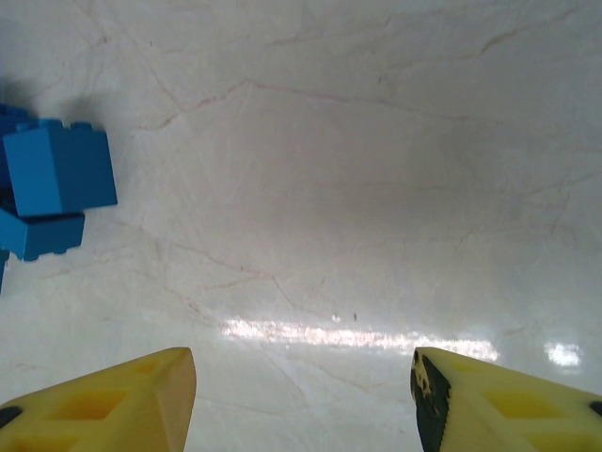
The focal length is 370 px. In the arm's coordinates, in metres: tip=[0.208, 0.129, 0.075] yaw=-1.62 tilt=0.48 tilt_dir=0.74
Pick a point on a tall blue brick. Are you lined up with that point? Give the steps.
Tall blue brick: pixel (59, 165)
Going straight down, the gripper lands at: (357, 292)
Error right in the picture: about -0.131 m
Error up in the picture: about 0.055 m
Picture right, in the arm's axes = (cos(yaw), sin(yaw)) = (cos(-1.62), sin(-1.62)) = (-0.049, -0.999)
Picture up, in the arm's axes = (-sin(yaw), cos(yaw)) = (0.999, -0.049)
Move = error right * picture right + error up * picture up = -0.131 * (-0.049, -0.999) + 0.055 * (0.999, -0.049) = (0.061, 0.128) m
Goal = tip + move = (0.208, 0.129) + (0.061, 0.128) = (0.269, 0.257) m
Length of the move = sqrt(0.061^2 + 0.128^2) = 0.142 m
Lined up (within 0.02 m)? 0.142 >= 0.02, so no
